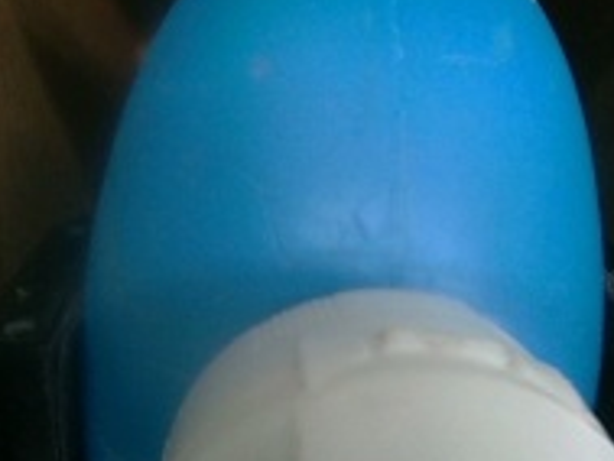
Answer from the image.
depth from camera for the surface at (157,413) 72 mm
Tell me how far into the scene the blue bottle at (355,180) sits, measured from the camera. 68 mm
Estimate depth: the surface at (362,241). 68 mm
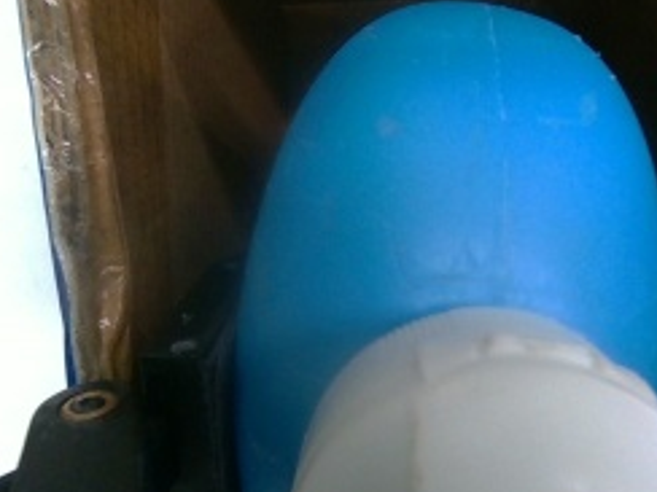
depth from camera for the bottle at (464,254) 66 mm
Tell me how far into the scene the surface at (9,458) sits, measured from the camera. 269 mm
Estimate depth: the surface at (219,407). 75 mm
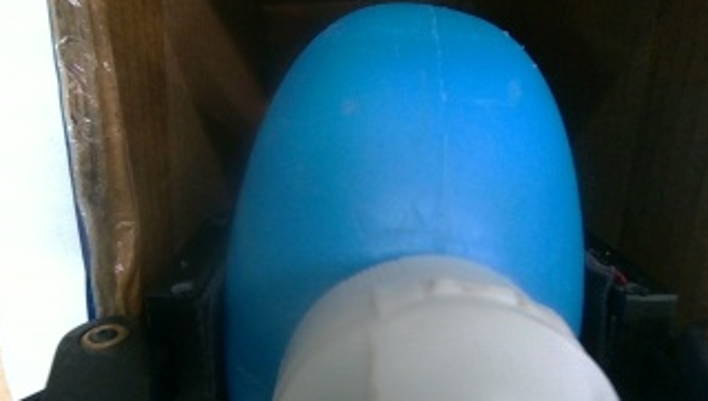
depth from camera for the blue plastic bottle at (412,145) 69 mm
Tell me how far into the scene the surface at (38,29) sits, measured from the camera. 217 mm
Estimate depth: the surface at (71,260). 237 mm
